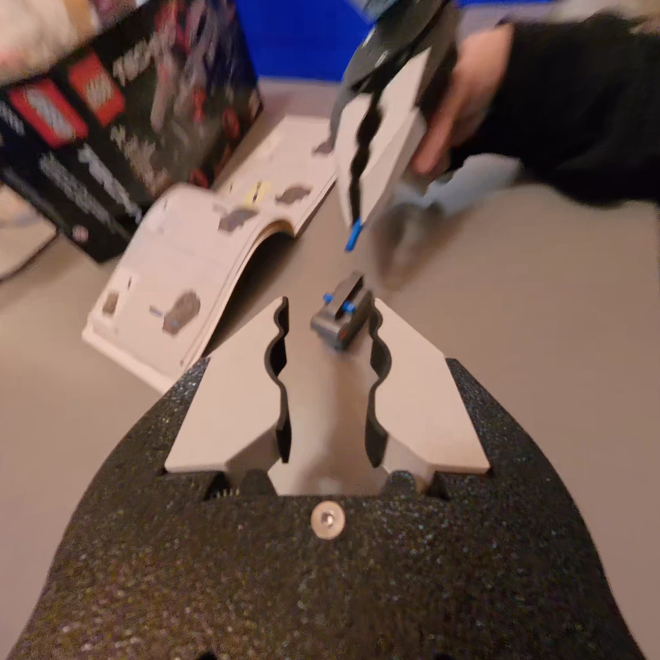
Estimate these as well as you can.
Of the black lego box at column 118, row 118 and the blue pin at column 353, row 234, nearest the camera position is the blue pin.
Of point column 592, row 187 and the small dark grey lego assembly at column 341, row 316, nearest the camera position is the small dark grey lego assembly at column 341, row 316.
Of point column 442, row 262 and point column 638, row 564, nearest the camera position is point column 638, row 564.
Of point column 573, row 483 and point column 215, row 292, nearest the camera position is point column 573, row 483.
